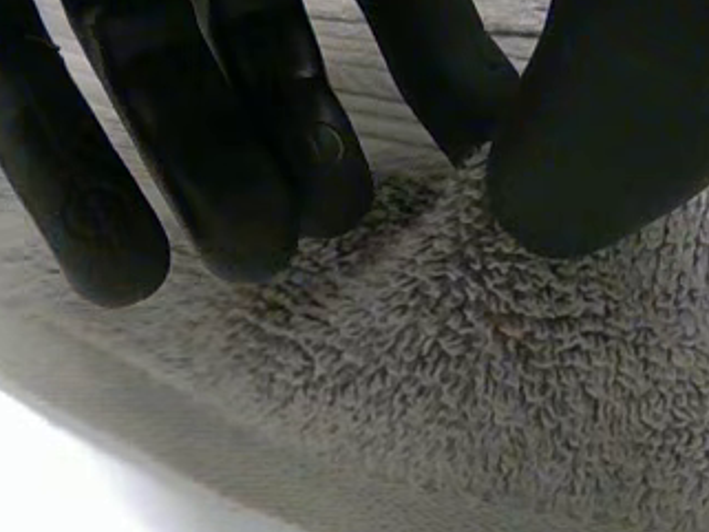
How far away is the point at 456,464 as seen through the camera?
162mm

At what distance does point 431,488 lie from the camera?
16.2 centimetres

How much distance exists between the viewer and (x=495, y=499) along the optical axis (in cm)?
15.9

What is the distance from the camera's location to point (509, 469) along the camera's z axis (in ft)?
0.524

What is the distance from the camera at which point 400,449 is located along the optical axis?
0.165 metres

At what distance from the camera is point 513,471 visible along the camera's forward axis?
0.523 feet

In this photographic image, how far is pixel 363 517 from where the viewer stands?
0.165m
